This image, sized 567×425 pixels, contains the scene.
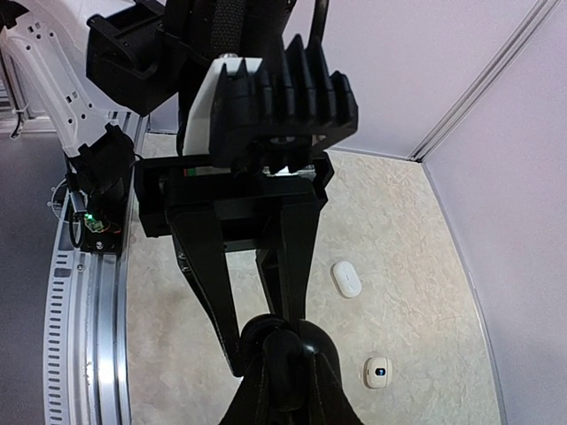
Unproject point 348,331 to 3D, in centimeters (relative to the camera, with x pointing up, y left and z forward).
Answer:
(-19.9, -10.6, 46.7)

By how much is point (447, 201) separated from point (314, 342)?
768 mm

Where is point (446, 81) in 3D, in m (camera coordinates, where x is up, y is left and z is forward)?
(0.308, -0.385, 0.603)

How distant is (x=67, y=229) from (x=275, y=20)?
17.72 inches

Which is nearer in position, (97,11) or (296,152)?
(296,152)

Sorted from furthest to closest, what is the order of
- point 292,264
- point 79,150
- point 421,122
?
point 421,122, point 79,150, point 292,264

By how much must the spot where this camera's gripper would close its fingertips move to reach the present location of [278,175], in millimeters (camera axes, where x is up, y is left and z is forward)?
(70, 4, 51)

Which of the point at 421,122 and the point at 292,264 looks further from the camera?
the point at 421,122

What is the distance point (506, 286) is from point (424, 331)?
9.49 inches

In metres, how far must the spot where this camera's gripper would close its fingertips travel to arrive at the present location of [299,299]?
0.04

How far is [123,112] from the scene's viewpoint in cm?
55.5

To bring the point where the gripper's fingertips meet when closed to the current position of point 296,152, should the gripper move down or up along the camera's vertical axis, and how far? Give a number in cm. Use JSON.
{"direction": "up", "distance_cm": 7.1}

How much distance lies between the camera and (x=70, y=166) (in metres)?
0.33

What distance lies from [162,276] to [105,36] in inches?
13.50

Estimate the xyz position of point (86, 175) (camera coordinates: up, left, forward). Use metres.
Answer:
(0.045, 0.251, 0.324)

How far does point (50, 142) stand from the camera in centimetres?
46.0

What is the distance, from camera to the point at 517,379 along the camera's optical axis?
18.16 inches

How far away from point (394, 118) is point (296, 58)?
27.97 inches

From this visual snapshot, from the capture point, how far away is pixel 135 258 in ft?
1.37

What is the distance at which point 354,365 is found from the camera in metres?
0.44

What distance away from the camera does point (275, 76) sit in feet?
0.21

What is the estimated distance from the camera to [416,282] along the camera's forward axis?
564 mm

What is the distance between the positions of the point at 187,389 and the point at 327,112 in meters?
0.41

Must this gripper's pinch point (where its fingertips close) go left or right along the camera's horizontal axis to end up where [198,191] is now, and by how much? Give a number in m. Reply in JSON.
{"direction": "left", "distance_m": 0.039}

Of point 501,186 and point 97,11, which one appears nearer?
point 97,11

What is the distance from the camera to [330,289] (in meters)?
0.50

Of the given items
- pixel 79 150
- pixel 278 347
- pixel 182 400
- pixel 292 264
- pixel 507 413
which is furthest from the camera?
pixel 507 413
